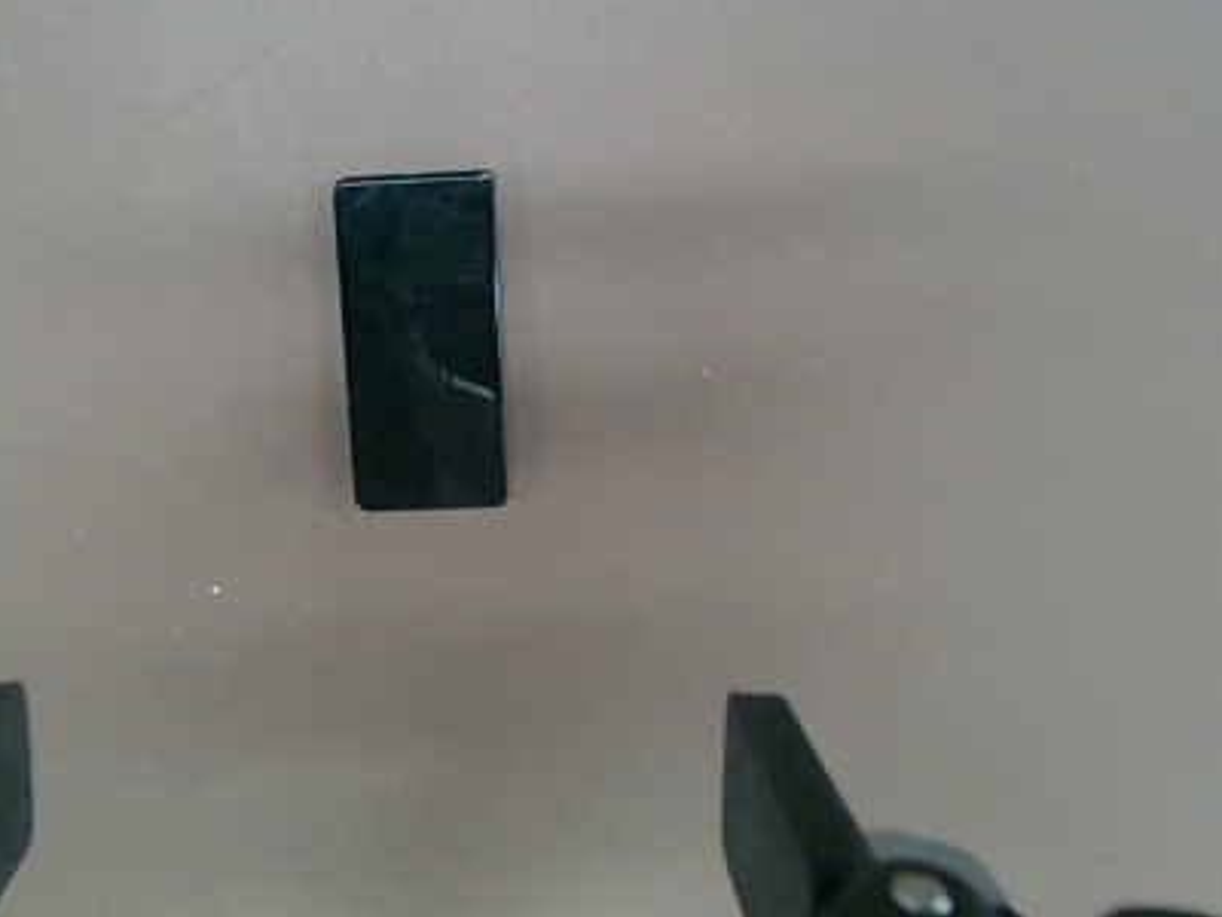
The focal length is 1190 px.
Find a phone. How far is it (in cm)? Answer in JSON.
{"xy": [413, 236], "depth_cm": 52.7}
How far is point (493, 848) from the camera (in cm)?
60.5
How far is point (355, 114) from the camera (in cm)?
52.9
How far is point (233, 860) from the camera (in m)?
0.606
